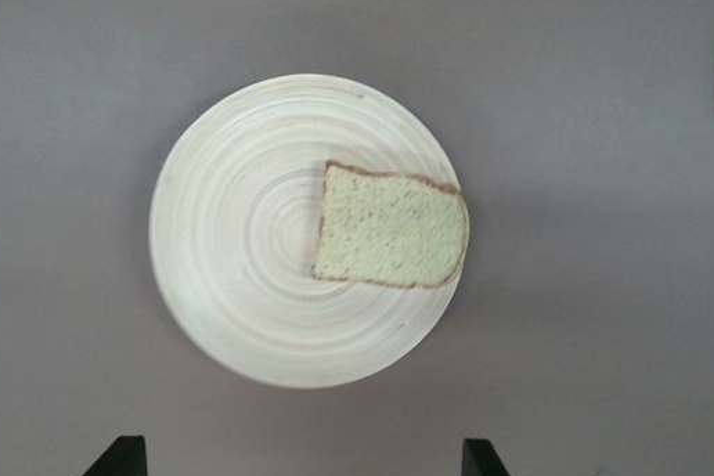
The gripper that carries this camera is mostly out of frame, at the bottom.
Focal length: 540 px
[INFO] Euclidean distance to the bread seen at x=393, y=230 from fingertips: 37 cm
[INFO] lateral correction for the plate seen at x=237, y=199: Left: 9 cm
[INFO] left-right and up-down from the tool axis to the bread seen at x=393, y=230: Right: 6 cm, up: 7 cm
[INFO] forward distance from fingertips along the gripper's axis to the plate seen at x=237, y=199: 37 cm
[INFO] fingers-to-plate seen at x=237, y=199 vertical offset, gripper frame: Up: 10 cm
